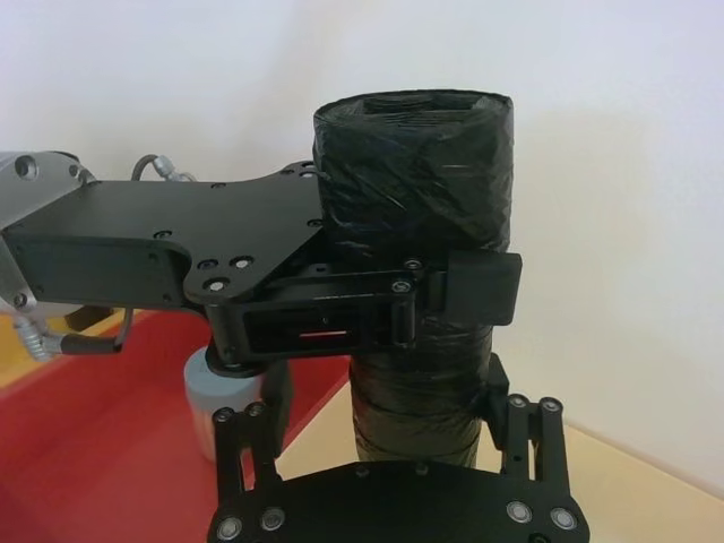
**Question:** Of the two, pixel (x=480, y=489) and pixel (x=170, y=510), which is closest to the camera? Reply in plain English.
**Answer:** Closer: pixel (x=480, y=489)

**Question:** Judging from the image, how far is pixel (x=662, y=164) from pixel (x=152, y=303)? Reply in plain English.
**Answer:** I get 235 mm.

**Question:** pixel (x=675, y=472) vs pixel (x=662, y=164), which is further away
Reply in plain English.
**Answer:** Pixel (x=675, y=472) is farther.

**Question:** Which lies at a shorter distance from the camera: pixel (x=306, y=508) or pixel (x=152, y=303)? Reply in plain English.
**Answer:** Pixel (x=306, y=508), I think.

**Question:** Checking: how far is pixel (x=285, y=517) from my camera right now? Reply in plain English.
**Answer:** Pixel (x=285, y=517) sits about 100 mm away.

